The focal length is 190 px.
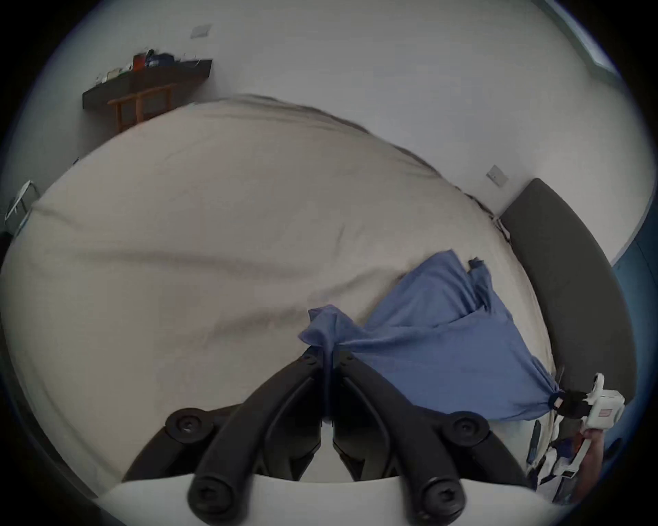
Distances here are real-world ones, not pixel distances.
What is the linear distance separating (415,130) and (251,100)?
908 millimetres

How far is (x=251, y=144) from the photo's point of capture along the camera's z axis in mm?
409

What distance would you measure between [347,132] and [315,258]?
0.79 metres

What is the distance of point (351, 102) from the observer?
826mm

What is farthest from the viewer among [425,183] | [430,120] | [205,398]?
[430,120]

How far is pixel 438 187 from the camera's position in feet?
2.49

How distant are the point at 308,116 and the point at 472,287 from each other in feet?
3.09

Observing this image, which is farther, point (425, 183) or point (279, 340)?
point (425, 183)

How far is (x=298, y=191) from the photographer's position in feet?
1.13

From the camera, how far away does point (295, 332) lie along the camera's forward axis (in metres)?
0.19

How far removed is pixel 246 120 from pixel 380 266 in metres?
0.65

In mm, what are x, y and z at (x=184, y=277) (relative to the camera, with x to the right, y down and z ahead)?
(-162, 15, 179)

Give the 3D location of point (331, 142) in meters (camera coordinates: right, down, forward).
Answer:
(0.009, -0.422, 0.592)

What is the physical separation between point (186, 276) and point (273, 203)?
17.9 centimetres

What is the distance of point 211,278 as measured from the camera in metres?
0.19

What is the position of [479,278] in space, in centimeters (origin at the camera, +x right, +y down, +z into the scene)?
(36.8, 3.7, 38.4)

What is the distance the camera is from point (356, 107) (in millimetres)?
845

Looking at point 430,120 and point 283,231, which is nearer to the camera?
point 283,231

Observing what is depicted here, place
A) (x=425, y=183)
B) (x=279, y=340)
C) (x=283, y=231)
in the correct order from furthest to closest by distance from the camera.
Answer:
(x=425, y=183) → (x=283, y=231) → (x=279, y=340)

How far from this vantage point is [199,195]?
10.10 inches

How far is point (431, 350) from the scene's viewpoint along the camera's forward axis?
0.22 metres

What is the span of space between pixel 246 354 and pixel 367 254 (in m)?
0.22

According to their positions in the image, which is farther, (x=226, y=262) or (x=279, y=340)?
(x=226, y=262)
